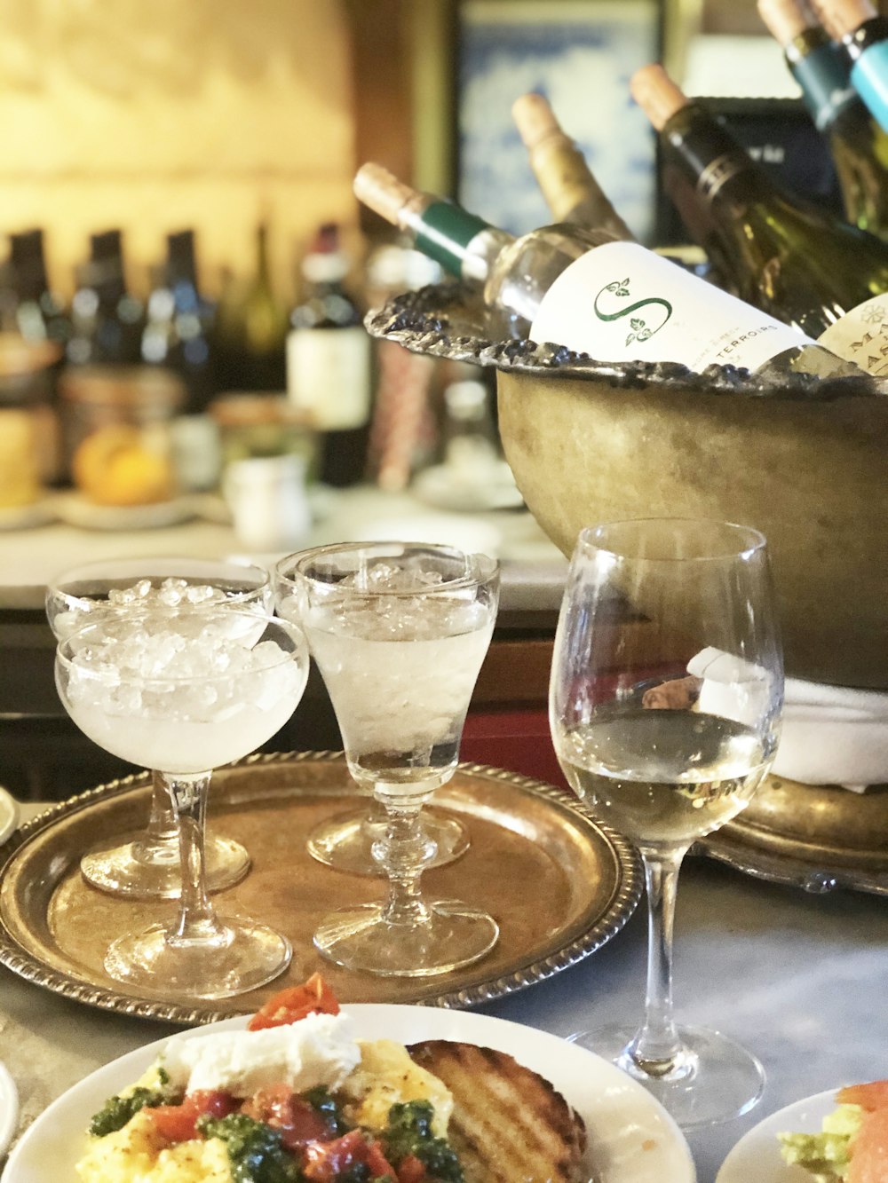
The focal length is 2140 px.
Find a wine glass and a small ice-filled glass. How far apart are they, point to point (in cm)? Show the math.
Wine glass: at (668, 745), depth ≈ 78.0 cm
Small ice-filled glass: at (400, 727), depth ≈ 90.8 cm
Gap in the image plane ≈ 10.1 cm
Depth gap = 90.8 − 78.0 = 12.8 cm
Distance = √(gap in the image plane² + depth gap²) = √(10.1² + 12.8²) = 16.3 cm
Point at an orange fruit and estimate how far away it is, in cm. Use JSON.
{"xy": [121, 469], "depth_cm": 184.0}
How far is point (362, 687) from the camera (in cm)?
90.4
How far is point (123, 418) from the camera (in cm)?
185.9
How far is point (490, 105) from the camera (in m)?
1.92
